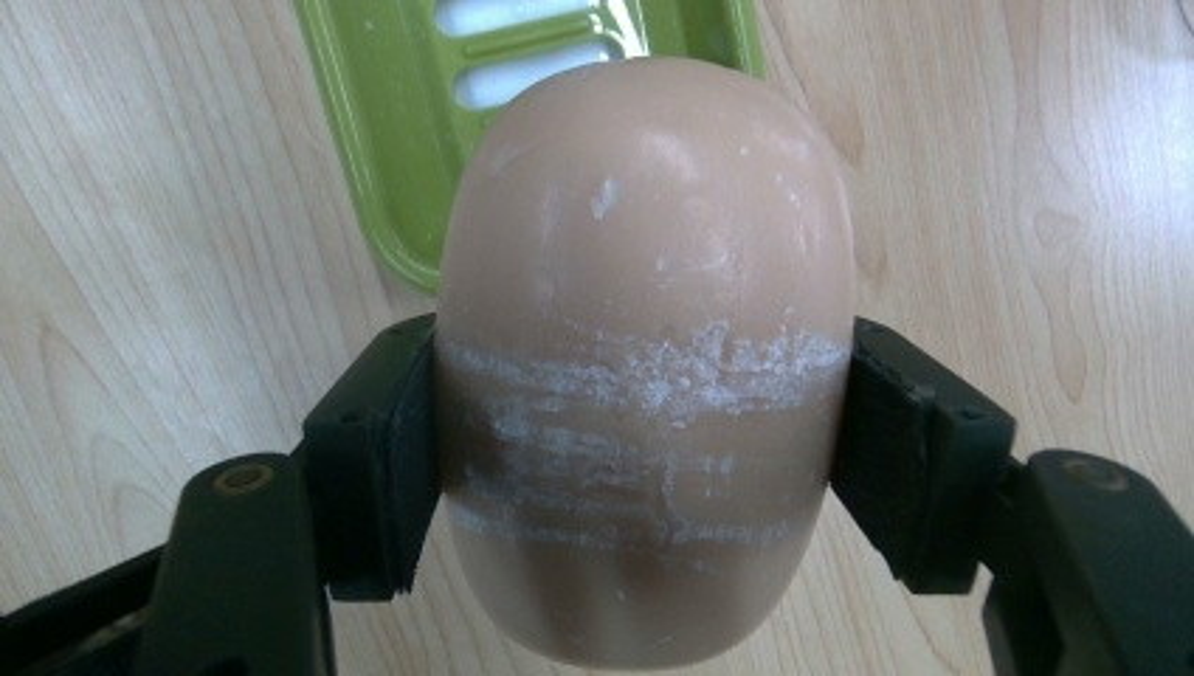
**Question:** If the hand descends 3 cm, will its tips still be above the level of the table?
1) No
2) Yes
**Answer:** 2

